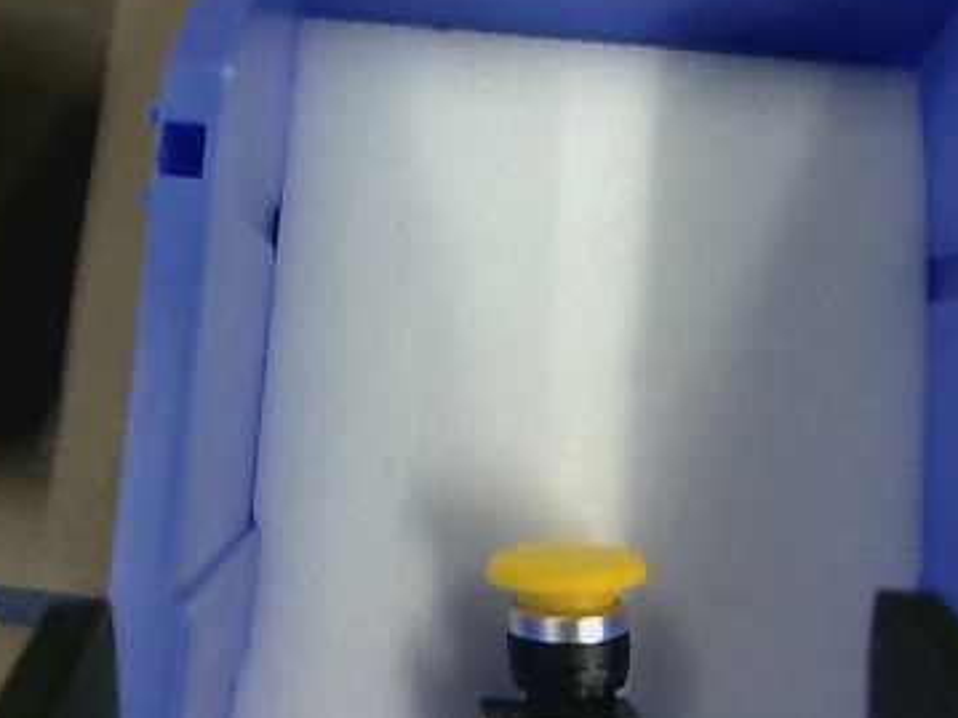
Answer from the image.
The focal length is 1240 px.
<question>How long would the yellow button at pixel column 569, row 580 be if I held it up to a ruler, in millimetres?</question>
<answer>37 millimetres</answer>
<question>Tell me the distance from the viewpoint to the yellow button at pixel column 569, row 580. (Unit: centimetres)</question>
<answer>29.0 centimetres</answer>
